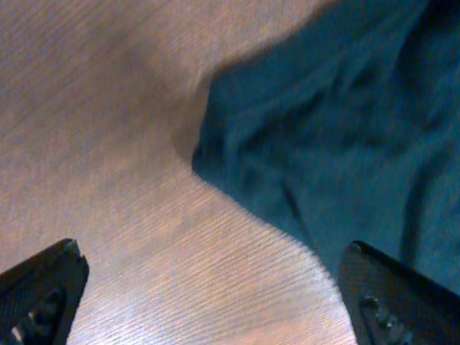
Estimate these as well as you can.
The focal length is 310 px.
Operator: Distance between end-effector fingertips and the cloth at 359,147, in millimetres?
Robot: approx. 106 mm
